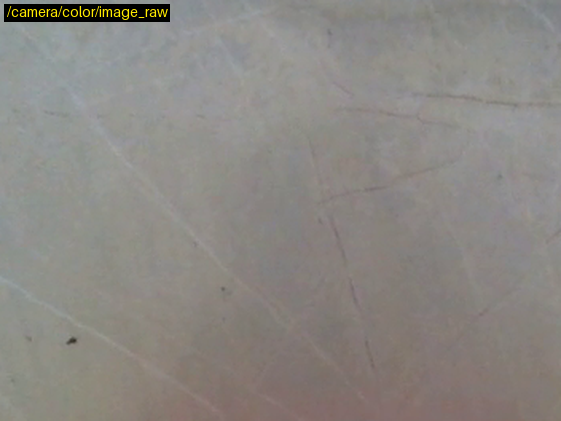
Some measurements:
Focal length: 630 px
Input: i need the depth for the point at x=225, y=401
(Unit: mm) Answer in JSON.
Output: {"result_mm": 96}
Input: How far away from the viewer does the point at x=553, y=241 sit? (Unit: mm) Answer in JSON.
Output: {"result_mm": 92}
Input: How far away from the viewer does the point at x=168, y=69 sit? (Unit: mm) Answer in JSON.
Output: {"result_mm": 94}
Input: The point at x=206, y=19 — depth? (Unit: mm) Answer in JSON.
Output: {"result_mm": 94}
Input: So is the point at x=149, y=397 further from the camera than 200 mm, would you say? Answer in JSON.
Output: {"result": false}
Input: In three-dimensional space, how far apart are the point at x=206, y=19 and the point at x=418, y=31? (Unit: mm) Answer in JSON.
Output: {"result_mm": 31}
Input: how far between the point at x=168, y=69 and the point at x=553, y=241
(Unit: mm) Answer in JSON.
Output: {"result_mm": 63}
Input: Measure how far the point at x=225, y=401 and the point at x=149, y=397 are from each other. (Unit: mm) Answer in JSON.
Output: {"result_mm": 12}
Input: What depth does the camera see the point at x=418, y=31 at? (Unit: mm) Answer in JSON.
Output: {"result_mm": 92}
